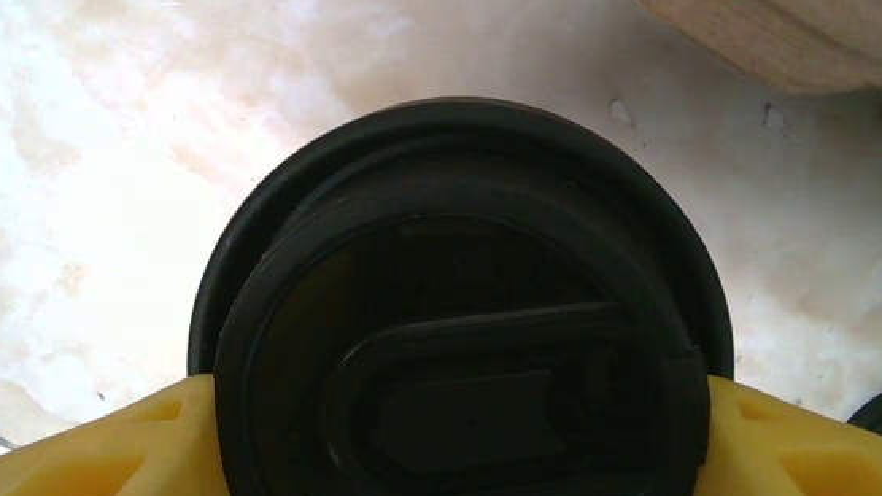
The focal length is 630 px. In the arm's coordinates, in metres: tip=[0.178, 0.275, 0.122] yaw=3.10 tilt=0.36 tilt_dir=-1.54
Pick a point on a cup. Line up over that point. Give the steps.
Cup: pixel (453, 271)
Spot straight below the gripper: (457, 417)
Error right in the picture ~ 0.000 m
Error up in the picture ~ 0.023 m
Picture right, in the arm's axes = (cos(yaw), sin(yaw)) = (cos(3.10), sin(3.10)) = (-0.999, 0.042)
Picture up, in the arm's axes = (-sin(yaw), cos(yaw)) = (-0.042, -0.999)
Move = error right * picture right + error up * picture up = 0.000 * (-0.999, 0.042) + 0.023 * (-0.042, -0.999) = (-0.001, -0.023) m
Target = tip + move = (0.178, 0.275) + (-0.001, -0.023) = (0.177, 0.252) m
Distance to move = sqrt((-0.001)**2 + (-0.023)**2) = 0.023 m
Lined up already (within 0.02 m)? 0.023 >= 0.02, so no
